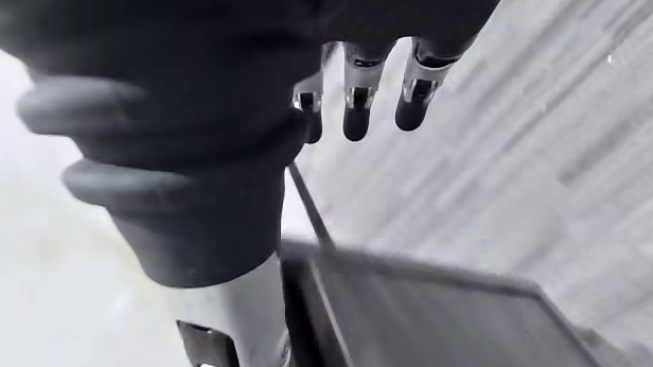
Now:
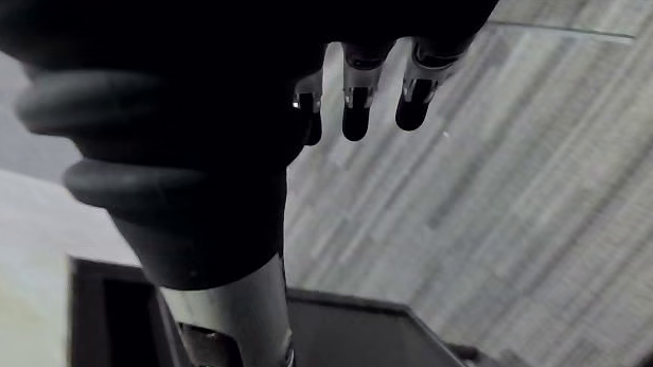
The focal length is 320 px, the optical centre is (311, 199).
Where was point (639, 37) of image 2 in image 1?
out of view
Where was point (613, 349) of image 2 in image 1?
out of view
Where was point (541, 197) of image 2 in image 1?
out of view
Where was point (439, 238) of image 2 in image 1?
[572, 197]
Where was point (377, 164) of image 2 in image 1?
[503, 96]
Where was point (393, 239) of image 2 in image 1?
[507, 189]
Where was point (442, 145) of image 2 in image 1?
[600, 75]
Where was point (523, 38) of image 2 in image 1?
out of view
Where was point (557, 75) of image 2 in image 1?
out of view
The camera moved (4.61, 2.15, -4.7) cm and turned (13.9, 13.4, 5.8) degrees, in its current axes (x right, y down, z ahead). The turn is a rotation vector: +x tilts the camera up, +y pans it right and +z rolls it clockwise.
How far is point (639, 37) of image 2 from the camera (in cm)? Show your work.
Match in image 1: out of view, so can't triangulate
Depth by eye ~ 54.8 cm
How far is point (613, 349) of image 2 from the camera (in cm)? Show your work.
Match in image 1: out of view, so can't triangulate
Depth by eye ~ 46.3 cm
